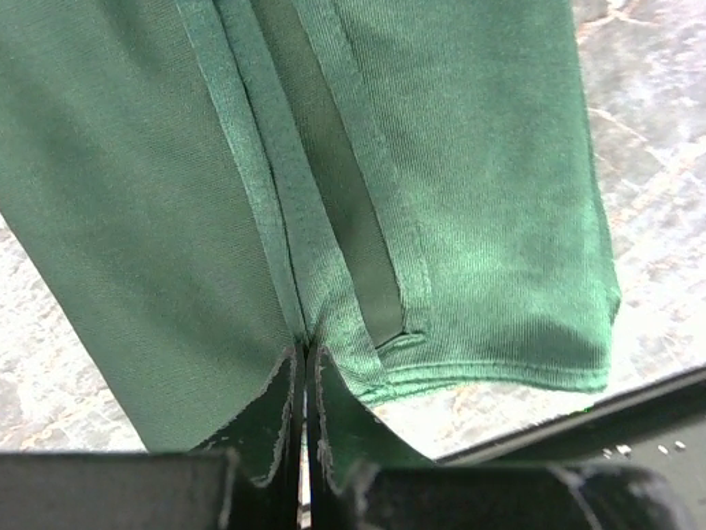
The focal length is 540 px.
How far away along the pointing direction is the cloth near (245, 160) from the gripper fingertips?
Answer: Something like 3.3 cm.
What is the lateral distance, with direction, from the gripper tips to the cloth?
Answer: Estimate: 1.5 cm left.
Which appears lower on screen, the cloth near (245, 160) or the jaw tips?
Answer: In the image, the jaw tips appear lower than the cloth near (245, 160).
